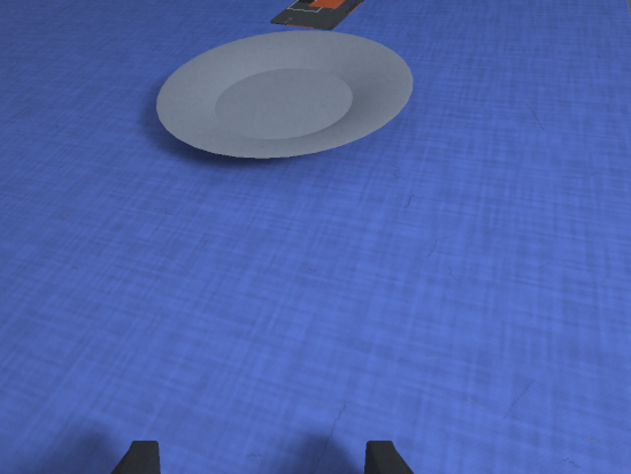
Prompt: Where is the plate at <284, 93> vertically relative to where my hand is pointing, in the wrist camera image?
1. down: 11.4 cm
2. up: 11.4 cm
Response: 2

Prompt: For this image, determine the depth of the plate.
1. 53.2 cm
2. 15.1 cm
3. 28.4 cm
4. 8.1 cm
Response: 3

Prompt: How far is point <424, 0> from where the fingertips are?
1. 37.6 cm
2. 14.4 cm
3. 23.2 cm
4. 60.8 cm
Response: 1

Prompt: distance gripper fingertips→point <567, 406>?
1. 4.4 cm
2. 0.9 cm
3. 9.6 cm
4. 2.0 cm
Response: 3

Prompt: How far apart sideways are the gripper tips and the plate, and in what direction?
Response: right: 1.3 cm

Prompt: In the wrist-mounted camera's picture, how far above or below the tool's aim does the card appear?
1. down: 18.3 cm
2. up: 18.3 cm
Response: 2

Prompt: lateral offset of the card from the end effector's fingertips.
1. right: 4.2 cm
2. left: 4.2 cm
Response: 1

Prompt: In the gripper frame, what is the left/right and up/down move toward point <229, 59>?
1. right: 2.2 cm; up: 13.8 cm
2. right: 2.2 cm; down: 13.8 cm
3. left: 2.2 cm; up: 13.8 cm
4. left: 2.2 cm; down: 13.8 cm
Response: 3

